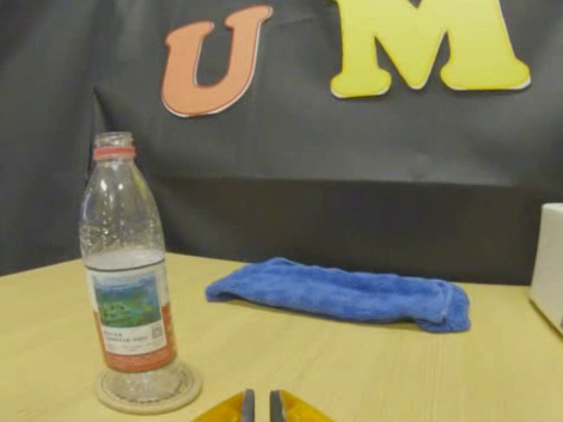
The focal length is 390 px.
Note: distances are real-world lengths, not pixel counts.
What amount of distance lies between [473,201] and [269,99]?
450 mm

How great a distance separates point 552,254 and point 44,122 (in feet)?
4.135

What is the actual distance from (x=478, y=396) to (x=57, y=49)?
4.501ft

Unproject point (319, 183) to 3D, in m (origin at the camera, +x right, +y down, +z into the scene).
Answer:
(0.069, -0.057, 0.683)

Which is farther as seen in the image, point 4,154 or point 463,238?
point 4,154

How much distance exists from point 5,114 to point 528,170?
126.2 centimetres

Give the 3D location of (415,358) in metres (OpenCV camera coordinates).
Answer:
(0.133, 0.162, 0.332)

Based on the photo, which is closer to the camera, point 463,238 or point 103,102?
point 463,238

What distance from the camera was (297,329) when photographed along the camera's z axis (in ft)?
1.376

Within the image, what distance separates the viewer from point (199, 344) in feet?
1.214

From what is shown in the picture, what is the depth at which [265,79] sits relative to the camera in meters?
0.750

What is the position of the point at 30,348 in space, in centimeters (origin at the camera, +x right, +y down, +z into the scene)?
(-27.0, 16.5, 31.9)

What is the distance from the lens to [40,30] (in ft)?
2.994

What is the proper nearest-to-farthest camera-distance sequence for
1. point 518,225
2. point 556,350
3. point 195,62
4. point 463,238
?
point 556,350 < point 518,225 < point 463,238 < point 195,62

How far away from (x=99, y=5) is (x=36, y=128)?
55.6 centimetres

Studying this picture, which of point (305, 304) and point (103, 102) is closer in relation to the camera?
point (305, 304)

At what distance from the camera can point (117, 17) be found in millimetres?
1048

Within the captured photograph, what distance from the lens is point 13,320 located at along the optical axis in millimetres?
390

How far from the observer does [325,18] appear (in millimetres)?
674

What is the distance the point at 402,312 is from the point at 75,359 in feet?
1.201

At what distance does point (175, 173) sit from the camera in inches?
34.69

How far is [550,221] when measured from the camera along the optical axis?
16.37 inches

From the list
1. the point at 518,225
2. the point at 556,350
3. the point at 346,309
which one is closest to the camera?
the point at 556,350
